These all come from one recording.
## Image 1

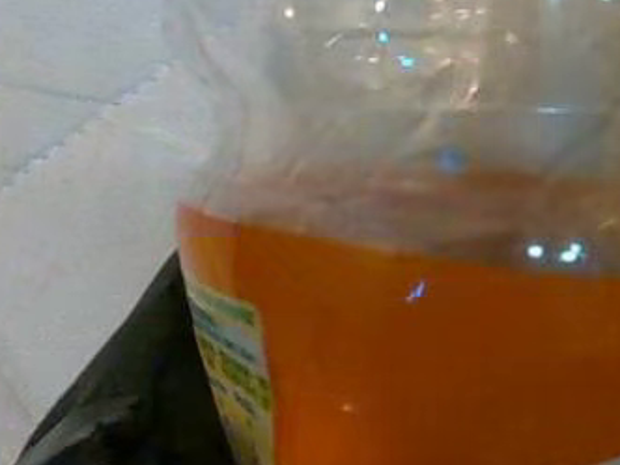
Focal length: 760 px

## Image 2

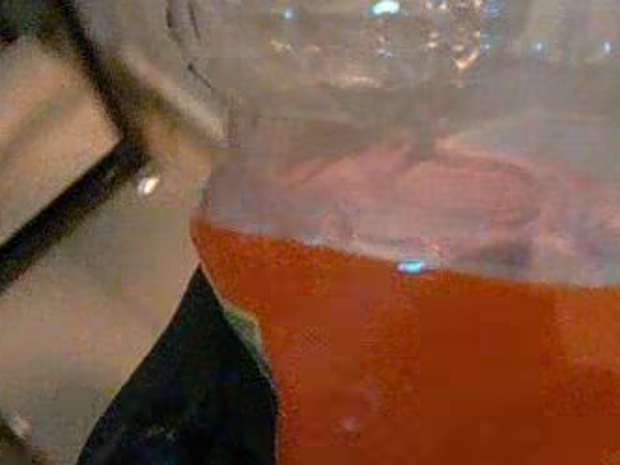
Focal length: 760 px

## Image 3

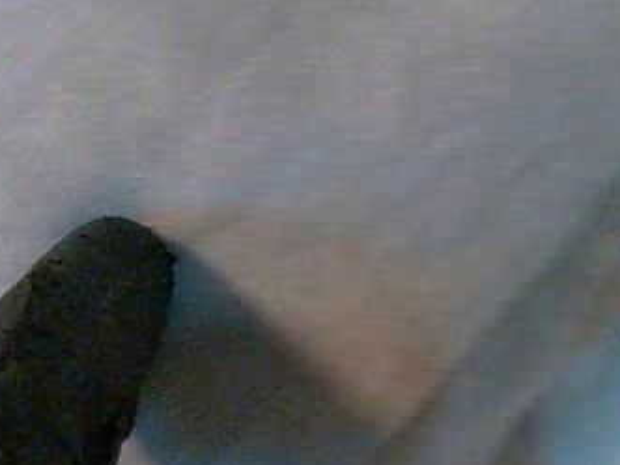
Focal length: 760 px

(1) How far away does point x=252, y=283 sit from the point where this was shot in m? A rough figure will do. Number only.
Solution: 0.10
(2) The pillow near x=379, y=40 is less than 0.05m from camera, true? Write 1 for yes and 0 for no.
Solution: 0
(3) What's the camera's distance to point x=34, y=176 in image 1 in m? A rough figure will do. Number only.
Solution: 0.11
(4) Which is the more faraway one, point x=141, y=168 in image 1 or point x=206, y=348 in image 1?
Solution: point x=141, y=168 in image 1
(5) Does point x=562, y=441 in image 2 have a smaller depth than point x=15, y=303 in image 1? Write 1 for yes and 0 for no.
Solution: 1
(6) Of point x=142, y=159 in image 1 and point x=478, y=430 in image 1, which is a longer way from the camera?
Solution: point x=142, y=159 in image 1
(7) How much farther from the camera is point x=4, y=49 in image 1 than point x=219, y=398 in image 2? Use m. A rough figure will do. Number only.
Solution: 0.04
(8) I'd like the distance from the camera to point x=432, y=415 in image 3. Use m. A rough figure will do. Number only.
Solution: 0.10
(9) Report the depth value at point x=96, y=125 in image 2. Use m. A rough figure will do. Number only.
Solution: 0.83
